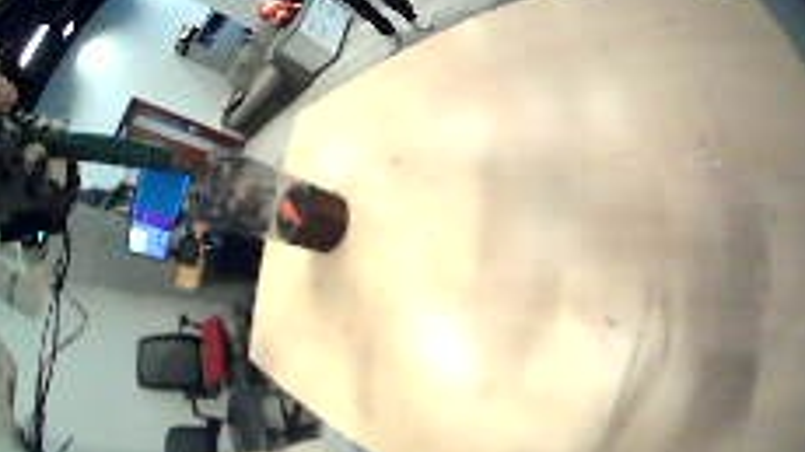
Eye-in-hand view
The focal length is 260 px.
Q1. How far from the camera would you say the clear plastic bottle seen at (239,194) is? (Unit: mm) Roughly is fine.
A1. 341mm

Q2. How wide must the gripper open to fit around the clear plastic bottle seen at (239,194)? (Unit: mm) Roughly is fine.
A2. 99mm

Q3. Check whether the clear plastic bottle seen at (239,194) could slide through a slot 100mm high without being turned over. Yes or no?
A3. no

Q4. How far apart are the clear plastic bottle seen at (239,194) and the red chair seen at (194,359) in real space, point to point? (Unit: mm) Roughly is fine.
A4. 2081mm

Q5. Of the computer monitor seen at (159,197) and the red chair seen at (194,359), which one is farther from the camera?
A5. the red chair

